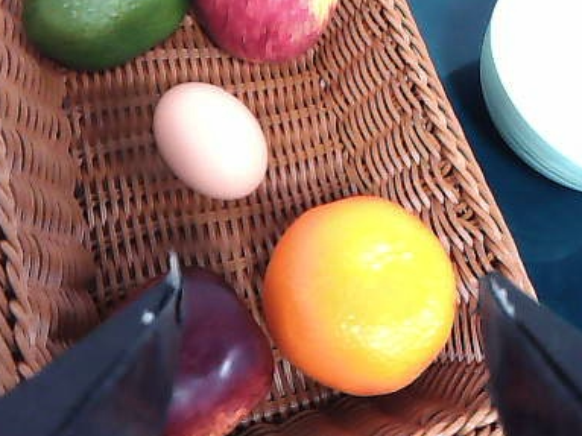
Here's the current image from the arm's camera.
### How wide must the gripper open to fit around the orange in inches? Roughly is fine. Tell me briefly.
Approximately 3 in.

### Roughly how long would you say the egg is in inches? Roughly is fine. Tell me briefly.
Somewhere around 2 in.

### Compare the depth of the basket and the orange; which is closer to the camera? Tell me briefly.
The orange is the nearer one.

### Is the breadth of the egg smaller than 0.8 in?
No.

